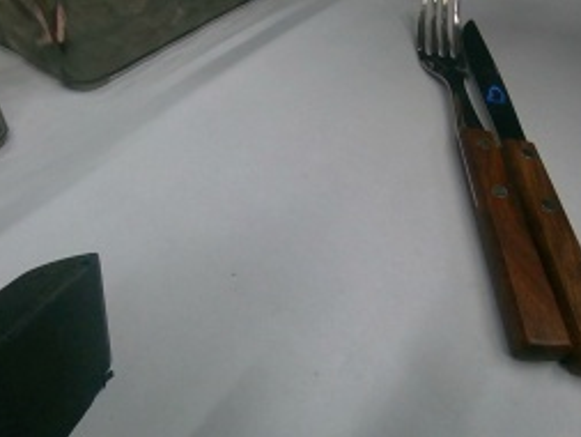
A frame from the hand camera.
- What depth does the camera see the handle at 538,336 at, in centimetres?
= 14.1
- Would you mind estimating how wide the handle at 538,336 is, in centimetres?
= 1.5
